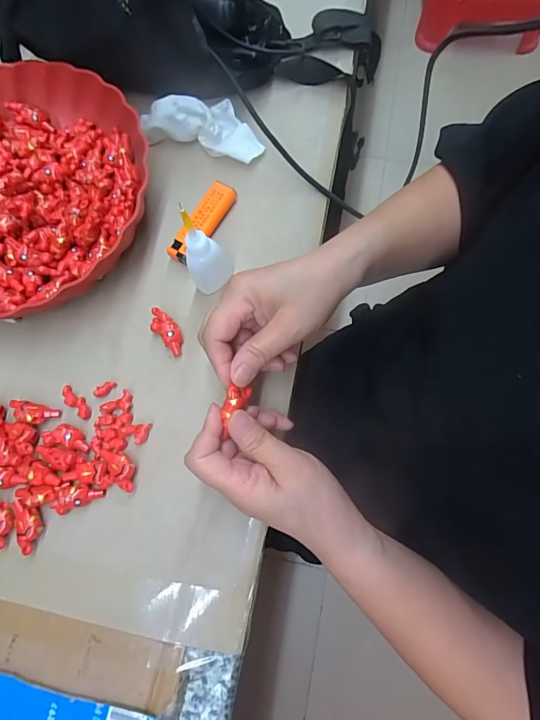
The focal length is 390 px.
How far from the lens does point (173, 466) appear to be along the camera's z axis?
300mm

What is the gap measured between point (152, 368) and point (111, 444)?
0.07 m

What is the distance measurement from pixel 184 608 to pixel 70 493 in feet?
0.38

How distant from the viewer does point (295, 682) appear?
3.176 feet

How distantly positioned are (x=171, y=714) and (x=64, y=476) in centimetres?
17.5

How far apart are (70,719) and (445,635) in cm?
25.1

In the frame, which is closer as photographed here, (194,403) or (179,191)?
(194,403)

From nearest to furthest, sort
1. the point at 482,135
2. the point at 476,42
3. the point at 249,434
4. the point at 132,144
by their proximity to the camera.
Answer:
the point at 249,434, the point at 482,135, the point at 132,144, the point at 476,42

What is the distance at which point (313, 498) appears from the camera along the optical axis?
24.3cm

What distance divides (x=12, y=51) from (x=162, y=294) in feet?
0.88

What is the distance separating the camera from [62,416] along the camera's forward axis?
0.32 m

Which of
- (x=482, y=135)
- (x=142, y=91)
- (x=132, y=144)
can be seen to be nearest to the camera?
(x=482, y=135)

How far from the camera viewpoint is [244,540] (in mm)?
285

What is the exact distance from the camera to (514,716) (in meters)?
0.23

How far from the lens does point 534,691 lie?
0.717 feet

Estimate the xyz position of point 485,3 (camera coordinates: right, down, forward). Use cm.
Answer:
(68.1, -113.0, 123.1)

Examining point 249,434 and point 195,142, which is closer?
point 249,434

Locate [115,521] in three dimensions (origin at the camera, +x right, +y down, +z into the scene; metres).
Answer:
(-0.115, 0.120, 0.290)

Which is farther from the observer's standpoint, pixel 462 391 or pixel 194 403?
pixel 194 403

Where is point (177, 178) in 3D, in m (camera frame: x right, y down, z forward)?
(-0.089, -0.175, 0.374)

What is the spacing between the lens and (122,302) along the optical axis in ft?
1.10

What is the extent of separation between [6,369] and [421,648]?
0.37 meters

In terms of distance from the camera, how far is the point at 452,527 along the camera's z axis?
9.93 inches
